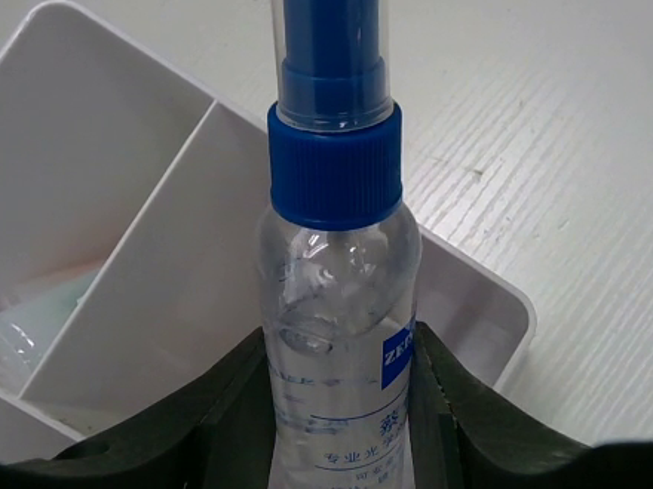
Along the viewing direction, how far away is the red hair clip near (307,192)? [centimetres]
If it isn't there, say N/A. N/A
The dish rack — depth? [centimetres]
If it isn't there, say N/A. N/A
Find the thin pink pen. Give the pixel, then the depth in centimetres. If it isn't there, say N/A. N/A
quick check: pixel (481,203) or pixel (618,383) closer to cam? Pixel (618,383)
